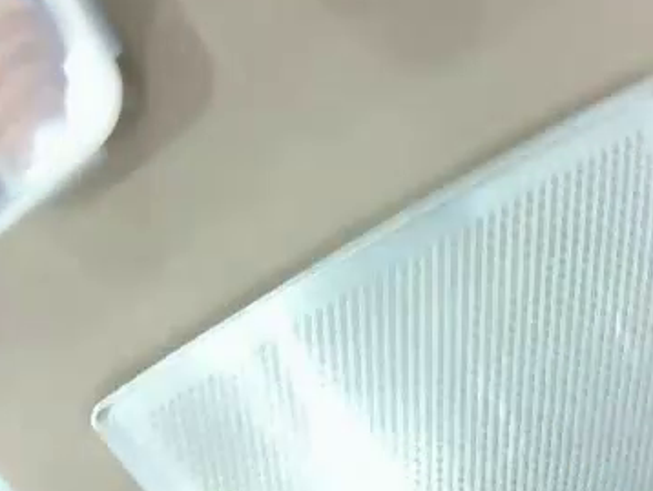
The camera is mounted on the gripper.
**Question:** Checking: how far is the perforated tray at (x=466, y=391) from my camera right now? No need to be exact. Reply in plain English.
**Answer:** Looking through the camera, the perforated tray at (x=466, y=391) is about 38 centimetres away.

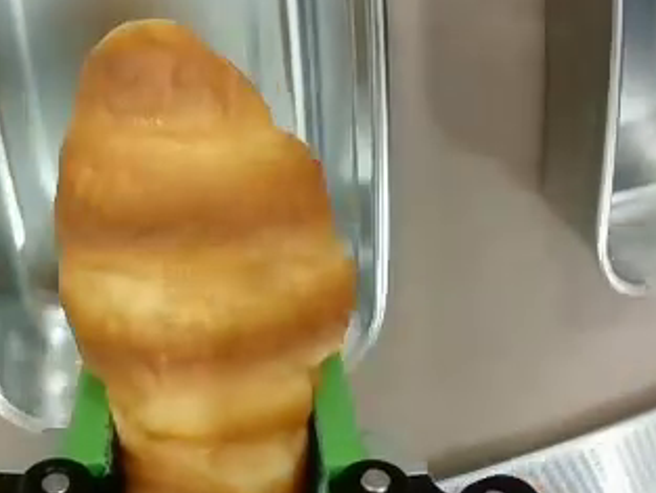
**Question:** Checking: how far is the surface at (x=172, y=43) from my camera right now? No need to be exact. Reply in plain English.
**Answer:** Looking through the camera, the surface at (x=172, y=43) is about 11 centimetres away.

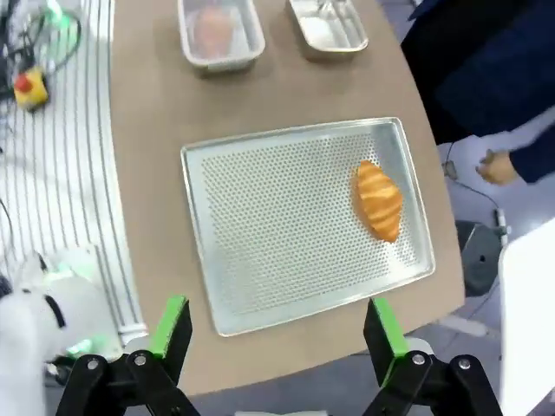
**Question:** Checking: how far is the surface at (x=152, y=238) from my camera right now? No need to be exact. Reply in plain English.
**Answer:** Looking through the camera, the surface at (x=152, y=238) is about 46 centimetres away.

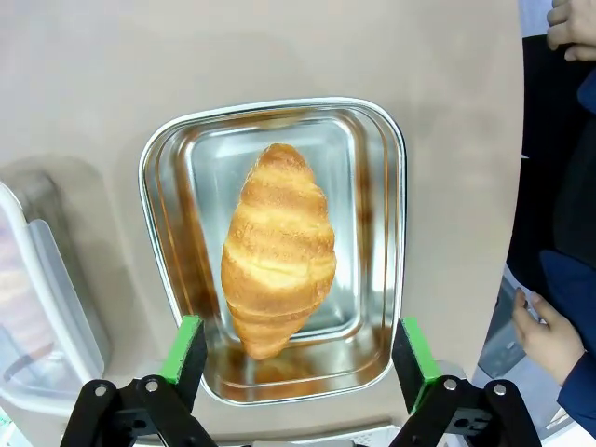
**Question:** Checking: how far is the open steel container at (x=378, y=139) from my camera right now? No need to be exact. Reply in plain English.
**Answer:** Looking through the camera, the open steel container at (x=378, y=139) is about 17 centimetres away.

